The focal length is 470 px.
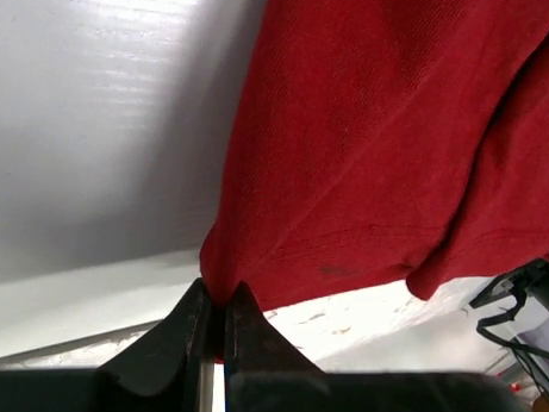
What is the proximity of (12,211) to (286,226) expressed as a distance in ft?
0.24

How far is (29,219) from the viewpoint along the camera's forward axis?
0.11 meters

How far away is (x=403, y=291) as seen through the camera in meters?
0.30

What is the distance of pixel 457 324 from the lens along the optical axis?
1.505 feet

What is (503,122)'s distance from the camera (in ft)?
0.59

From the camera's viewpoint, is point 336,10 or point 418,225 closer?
point 336,10

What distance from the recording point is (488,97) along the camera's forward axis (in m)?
0.17

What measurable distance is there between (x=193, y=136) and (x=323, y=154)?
0.04 metres

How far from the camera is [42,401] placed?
0.03 m

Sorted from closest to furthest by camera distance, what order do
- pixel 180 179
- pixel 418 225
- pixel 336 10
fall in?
pixel 336 10 < pixel 180 179 < pixel 418 225

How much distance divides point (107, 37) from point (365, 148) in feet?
0.26

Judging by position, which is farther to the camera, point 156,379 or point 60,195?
point 60,195

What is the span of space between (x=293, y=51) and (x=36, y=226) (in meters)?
0.08

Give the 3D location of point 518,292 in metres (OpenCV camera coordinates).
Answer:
(0.208, 0.074, 0.406)

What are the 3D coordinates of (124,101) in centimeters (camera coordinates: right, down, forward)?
(-3.5, -2.4, 10.7)

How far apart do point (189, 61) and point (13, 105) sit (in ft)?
0.13

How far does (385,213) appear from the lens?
0.18 meters

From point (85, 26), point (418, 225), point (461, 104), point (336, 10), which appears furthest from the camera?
point (418, 225)

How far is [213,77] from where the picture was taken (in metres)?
0.12

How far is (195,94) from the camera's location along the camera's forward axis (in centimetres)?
11.6

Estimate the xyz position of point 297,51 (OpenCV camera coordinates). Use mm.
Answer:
(5, -36, 114)

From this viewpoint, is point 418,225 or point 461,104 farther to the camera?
point 418,225

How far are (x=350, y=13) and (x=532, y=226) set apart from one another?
18.2 cm
